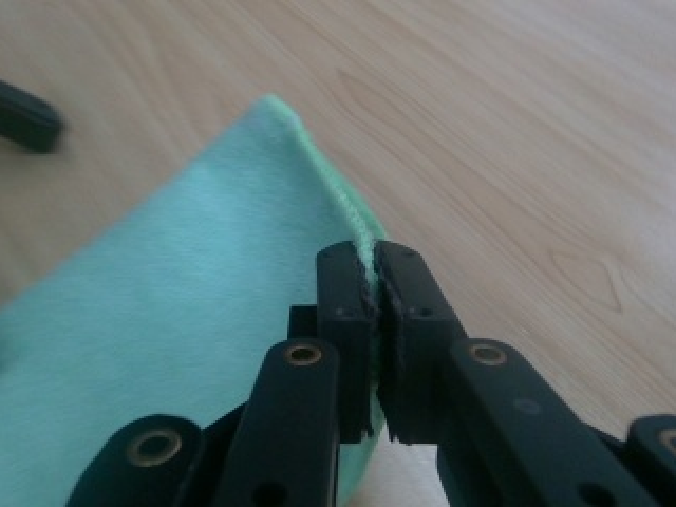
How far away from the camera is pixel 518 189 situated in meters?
0.189

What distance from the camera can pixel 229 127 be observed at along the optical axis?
20.1 centimetres

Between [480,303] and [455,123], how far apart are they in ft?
0.277

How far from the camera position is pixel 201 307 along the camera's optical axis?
158 mm

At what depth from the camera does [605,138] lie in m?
0.202

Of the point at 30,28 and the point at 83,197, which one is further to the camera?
the point at 30,28

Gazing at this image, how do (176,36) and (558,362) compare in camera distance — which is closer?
(558,362)

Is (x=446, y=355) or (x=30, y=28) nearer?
(x=446, y=355)

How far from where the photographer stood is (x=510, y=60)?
0.733 ft

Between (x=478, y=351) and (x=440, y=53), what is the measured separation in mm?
191

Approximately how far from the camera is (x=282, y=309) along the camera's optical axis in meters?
0.160

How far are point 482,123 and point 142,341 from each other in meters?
0.165

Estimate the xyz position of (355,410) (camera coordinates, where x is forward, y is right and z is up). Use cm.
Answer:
(8.0, 0.3, -2.7)

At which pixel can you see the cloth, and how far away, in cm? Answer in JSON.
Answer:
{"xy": [153, 317], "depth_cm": 15.6}

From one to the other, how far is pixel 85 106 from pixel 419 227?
0.161 m

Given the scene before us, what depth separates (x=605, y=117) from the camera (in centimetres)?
20.8

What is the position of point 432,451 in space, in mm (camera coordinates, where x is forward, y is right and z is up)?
(143, 29, -62)

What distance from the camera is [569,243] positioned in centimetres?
17.8
